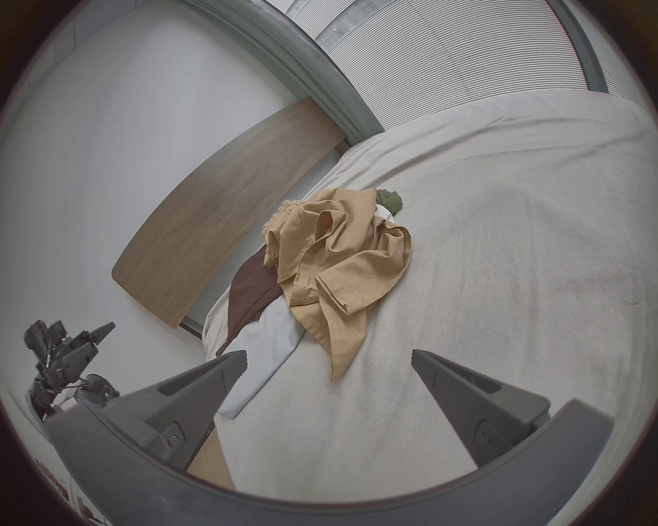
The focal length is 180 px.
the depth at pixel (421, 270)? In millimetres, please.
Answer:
220
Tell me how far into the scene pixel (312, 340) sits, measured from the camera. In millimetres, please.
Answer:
263
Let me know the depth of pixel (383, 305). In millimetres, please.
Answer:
227
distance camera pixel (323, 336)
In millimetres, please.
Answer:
243
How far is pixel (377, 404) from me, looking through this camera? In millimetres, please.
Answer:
149
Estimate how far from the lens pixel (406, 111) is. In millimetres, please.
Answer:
781
